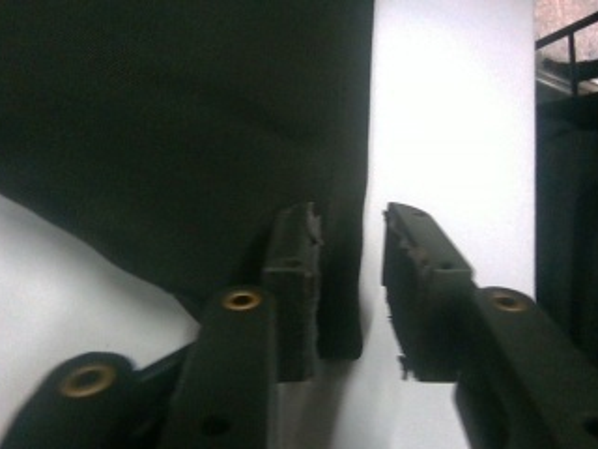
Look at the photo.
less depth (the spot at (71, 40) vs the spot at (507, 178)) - The spot at (71, 40)
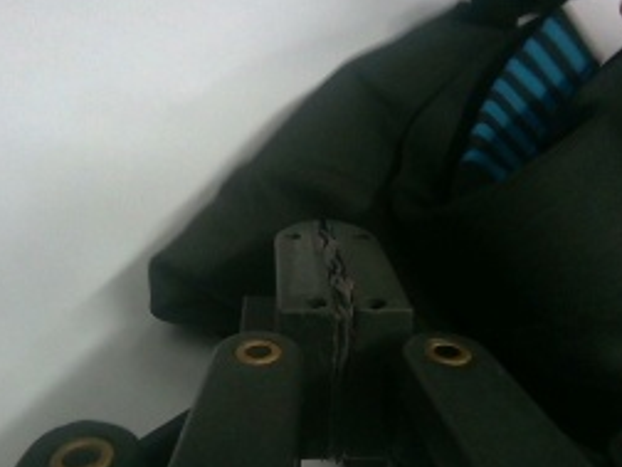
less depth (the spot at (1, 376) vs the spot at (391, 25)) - The spot at (1, 376)
